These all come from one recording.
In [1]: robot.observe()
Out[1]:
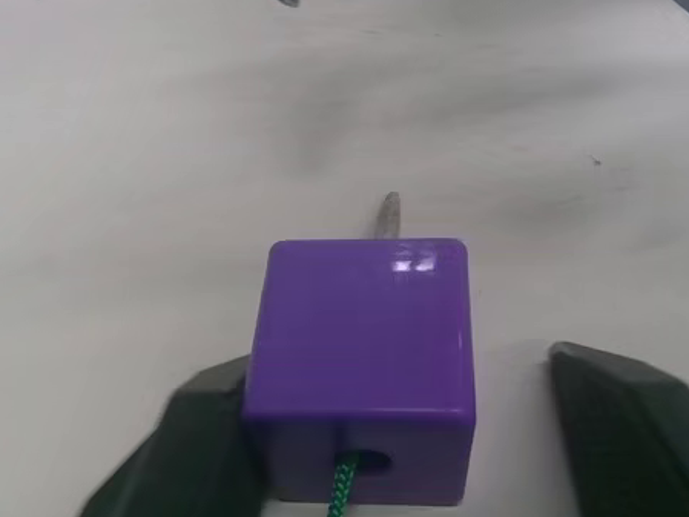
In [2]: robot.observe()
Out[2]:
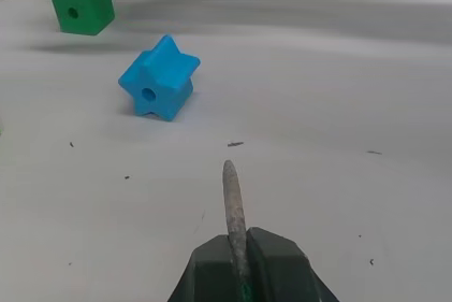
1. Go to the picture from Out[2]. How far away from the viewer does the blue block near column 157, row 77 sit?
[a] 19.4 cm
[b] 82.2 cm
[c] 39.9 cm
[a] 19.4 cm
